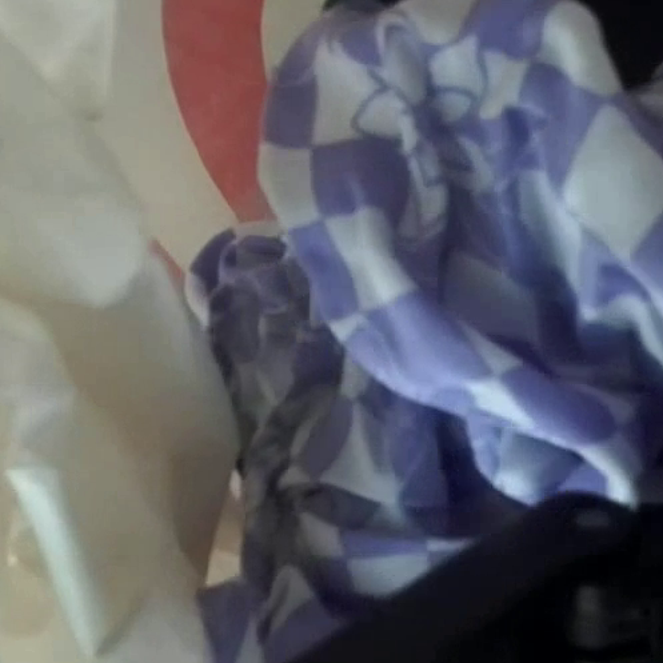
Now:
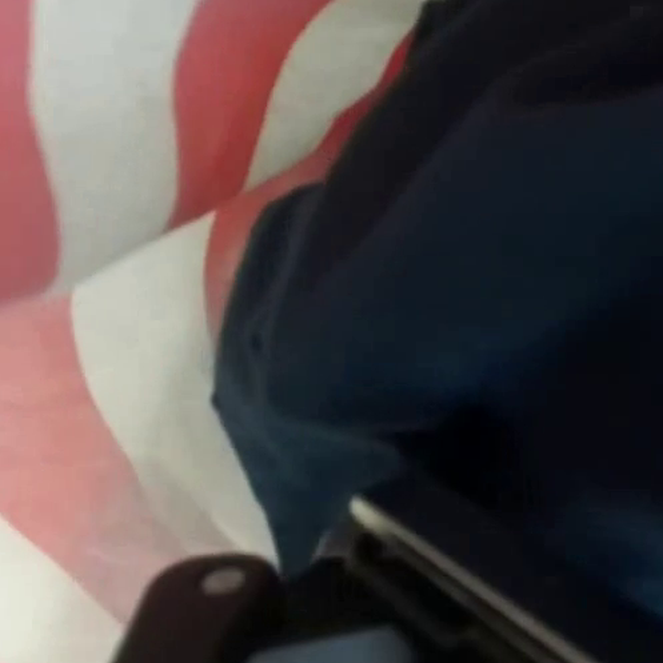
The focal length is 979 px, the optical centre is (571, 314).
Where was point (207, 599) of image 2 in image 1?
on the gripper
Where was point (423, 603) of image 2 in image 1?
on the gripper
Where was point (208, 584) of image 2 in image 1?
on the gripper
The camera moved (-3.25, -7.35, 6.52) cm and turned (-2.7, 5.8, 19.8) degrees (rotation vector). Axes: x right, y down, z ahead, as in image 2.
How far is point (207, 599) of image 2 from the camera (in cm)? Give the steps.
Match in image 1: it moves with the camera, so can't triangulate
Estimated depth: about 9.9 cm
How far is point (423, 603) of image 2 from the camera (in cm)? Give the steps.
Match in image 1: it moves with the camera, so can't triangulate
Estimated depth: about 10.3 cm
